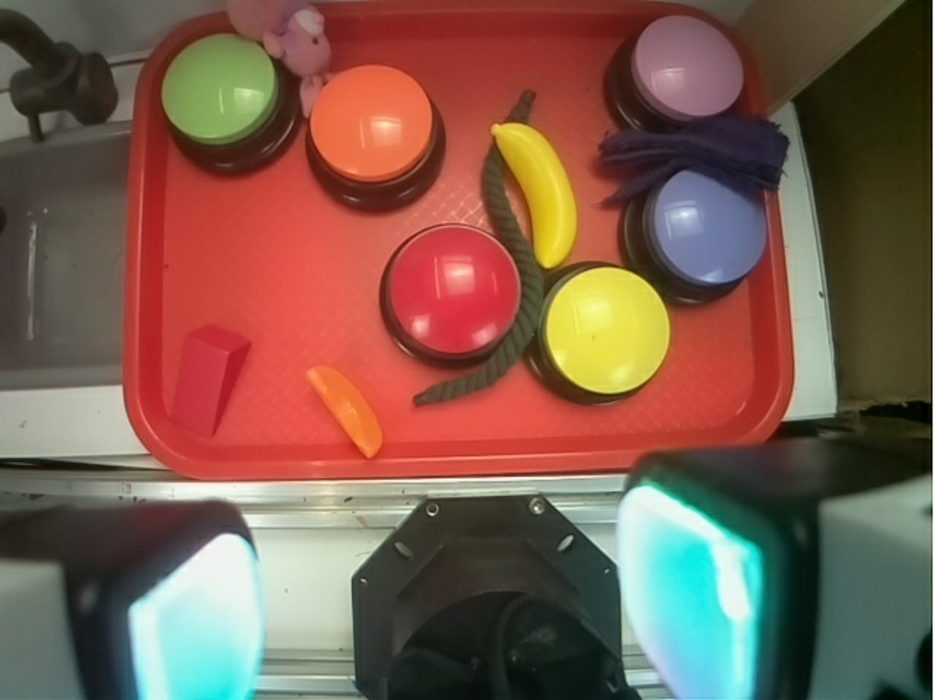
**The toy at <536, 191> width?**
~2.8 cm.

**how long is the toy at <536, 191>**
~8.4 cm.

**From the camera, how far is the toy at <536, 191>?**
~28.2 cm.

